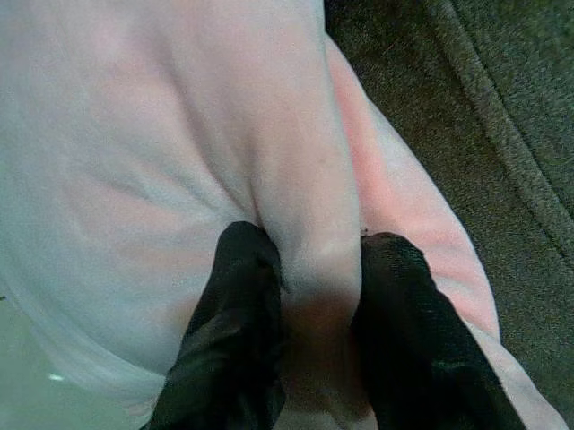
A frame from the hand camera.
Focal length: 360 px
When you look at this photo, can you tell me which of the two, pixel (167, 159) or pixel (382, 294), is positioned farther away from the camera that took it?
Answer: pixel (167, 159)
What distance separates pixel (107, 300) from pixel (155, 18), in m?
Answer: 0.083m
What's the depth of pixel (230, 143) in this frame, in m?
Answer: 0.081m
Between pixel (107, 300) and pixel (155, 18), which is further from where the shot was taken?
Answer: pixel (107, 300)
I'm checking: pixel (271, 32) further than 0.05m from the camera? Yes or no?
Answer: yes
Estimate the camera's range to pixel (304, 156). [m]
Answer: 0.071m
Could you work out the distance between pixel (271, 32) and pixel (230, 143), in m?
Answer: 0.024m
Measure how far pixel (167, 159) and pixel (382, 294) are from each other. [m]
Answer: 0.063m
